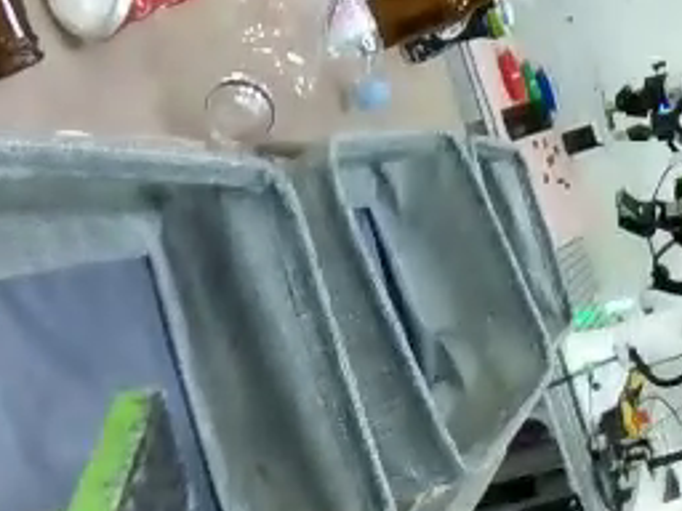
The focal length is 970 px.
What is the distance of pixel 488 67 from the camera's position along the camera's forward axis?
2099 millimetres

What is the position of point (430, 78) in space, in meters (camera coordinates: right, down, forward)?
(0.107, -0.212, 1.144)

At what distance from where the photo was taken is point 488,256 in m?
0.800

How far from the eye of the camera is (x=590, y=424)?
84.29 inches

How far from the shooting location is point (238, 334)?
50.4cm

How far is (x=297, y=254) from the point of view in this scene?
498mm

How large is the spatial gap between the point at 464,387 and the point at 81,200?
460 mm

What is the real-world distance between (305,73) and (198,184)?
1.081 ft

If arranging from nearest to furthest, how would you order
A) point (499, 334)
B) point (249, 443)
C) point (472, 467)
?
point (249, 443) < point (472, 467) < point (499, 334)

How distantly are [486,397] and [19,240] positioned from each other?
46.0 centimetres

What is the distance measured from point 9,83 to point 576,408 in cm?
185.0

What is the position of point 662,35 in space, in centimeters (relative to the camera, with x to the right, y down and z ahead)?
(123.5, -83.1, 350.5)

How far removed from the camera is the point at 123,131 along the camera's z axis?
0.510 m

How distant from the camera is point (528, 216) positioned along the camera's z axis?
112.4 cm

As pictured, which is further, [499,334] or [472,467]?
[499,334]

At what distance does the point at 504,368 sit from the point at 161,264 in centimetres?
38.5

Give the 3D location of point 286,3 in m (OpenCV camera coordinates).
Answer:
(-0.047, -0.208, 0.784)

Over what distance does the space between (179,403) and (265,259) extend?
86 mm

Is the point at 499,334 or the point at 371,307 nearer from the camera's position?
the point at 371,307

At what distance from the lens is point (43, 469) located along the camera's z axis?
0.379 meters

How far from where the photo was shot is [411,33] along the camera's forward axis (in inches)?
36.12

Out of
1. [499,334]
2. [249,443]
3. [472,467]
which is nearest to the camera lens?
[249,443]
